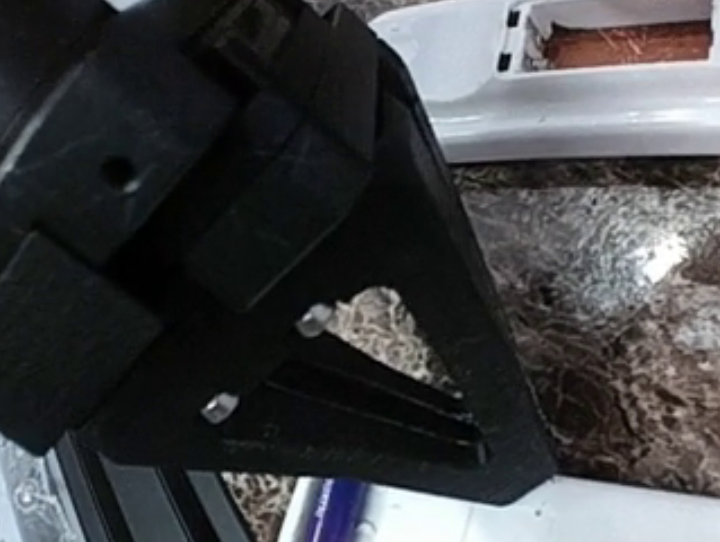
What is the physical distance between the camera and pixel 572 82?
0.166 m

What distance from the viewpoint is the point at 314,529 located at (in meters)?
0.160

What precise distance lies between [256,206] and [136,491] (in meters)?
0.182

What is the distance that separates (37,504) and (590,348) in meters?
0.196

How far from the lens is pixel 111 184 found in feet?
0.208

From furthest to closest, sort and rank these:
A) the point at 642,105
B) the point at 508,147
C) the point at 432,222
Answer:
1. the point at 508,147
2. the point at 642,105
3. the point at 432,222

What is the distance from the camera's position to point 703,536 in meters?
0.117

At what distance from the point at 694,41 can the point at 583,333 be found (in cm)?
7.3

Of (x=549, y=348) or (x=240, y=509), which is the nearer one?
(x=549, y=348)

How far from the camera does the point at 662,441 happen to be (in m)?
0.145

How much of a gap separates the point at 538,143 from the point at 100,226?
13.1 centimetres

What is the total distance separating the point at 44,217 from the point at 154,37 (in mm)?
19

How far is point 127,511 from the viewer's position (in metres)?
0.226

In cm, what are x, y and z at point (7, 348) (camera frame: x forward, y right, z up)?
(7.2, -3.5, -0.7)

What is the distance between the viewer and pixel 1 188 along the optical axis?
6.3cm

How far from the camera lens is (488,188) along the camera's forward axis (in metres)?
0.193

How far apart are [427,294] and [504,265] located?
3.21 inches

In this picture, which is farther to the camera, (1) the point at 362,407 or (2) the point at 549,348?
(2) the point at 549,348

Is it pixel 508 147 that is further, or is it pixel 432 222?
pixel 508 147

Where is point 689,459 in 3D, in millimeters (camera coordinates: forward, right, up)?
(140, 65, -36)

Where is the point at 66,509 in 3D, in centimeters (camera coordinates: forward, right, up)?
(24.1, -10.0, -7.9)

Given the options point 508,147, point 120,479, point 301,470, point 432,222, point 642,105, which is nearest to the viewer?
point 432,222

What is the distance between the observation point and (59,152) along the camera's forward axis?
0.202 ft
